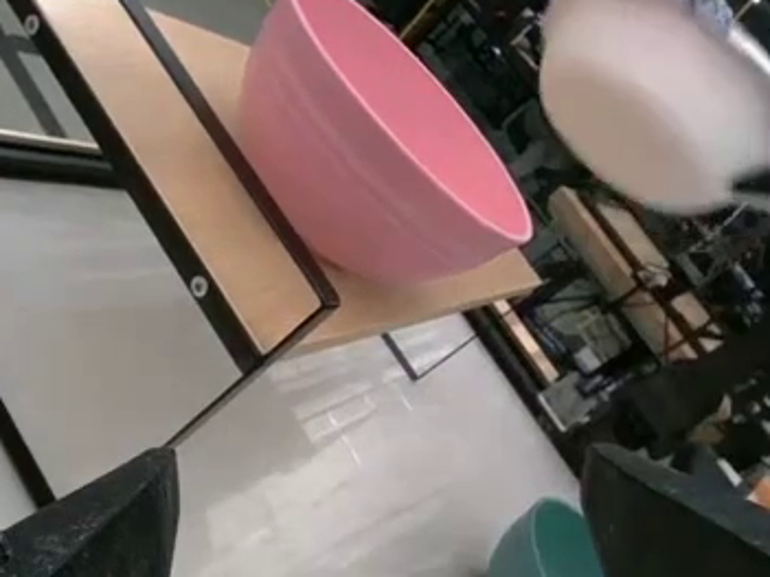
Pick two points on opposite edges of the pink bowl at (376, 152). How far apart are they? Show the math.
Actual size ≈ 12.2 cm
Edge pixels: (263, 25), (462, 273)
Size in the image = √((462 - 263)² + (273 - 25)²) = 318 px
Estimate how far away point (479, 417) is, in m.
0.70
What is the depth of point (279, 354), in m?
0.25
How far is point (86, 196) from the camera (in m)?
0.47
